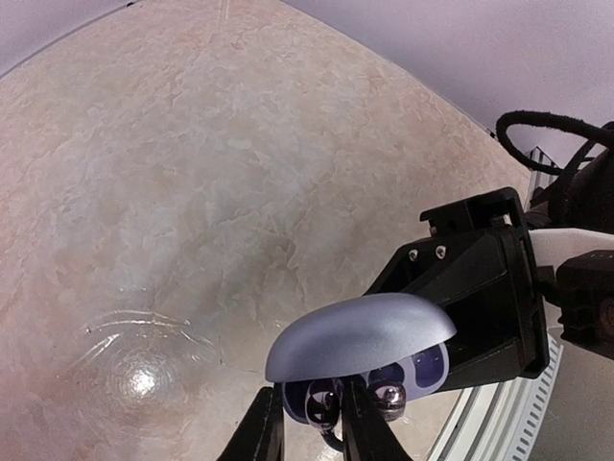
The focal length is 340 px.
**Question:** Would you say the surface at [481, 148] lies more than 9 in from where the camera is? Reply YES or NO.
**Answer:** YES

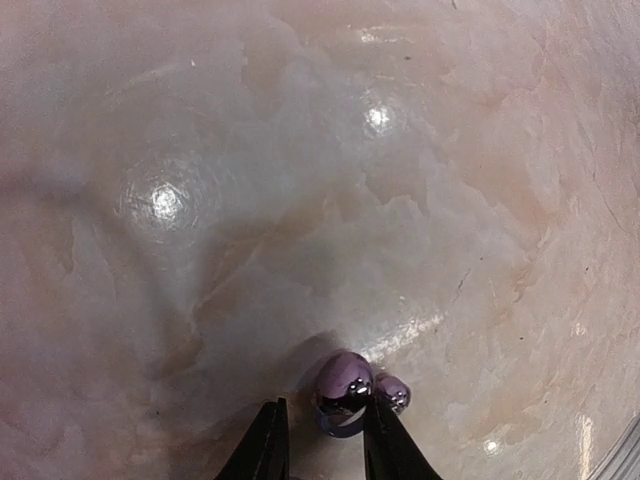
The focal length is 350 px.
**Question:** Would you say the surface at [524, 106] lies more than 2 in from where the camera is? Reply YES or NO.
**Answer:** YES

